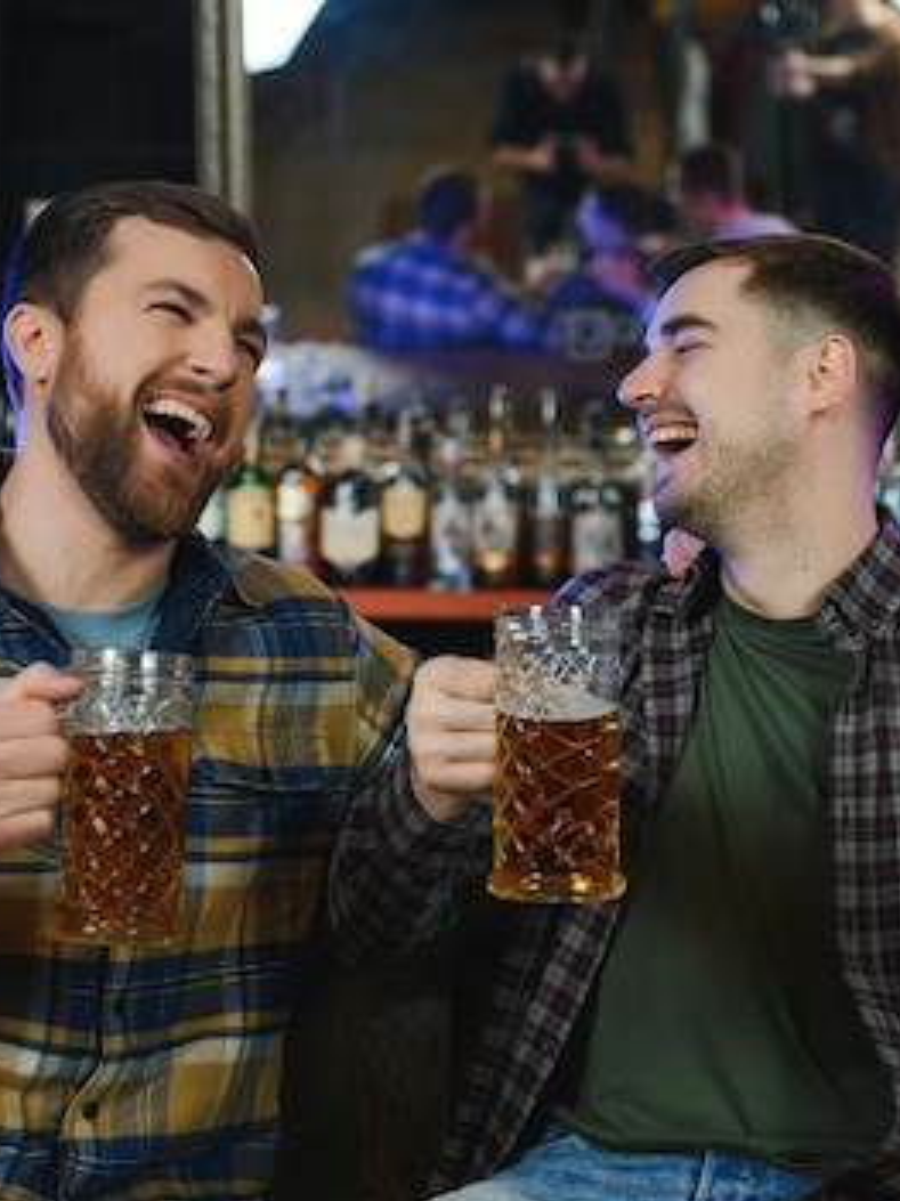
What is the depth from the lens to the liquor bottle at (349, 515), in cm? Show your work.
Opposite edges: (351, 428), (351, 584)
True size across the view ≈ 36.4 cm
Apparent size = 584 - 428 = 156 px
Focal length ≈ 1910 px
Depth = focal length × true size / apparent size = 1910 × 36.4 / 156 = 445.7 cm
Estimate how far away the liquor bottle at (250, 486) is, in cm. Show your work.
Opposite edges: (260, 417), (265, 554)
True size across the view ≈ 31.8 cm
Apparent size = √((265 - 260)² + (554 - 417)²) = 137 px
Depth = focal length × true size / apparent size = 1910 × 31.8 / 137 = 443.3 cm
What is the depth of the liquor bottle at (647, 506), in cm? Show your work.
Opposite edges: (645, 452), (651, 558)
True size across the view ≈ 25.1 cm
Apparent size = √((651 - 645)² + (558 - 452)²) = 106 px
Depth = focal length × true size / apparent size = 1910 × 25.1 / 106 = 452.3 cm
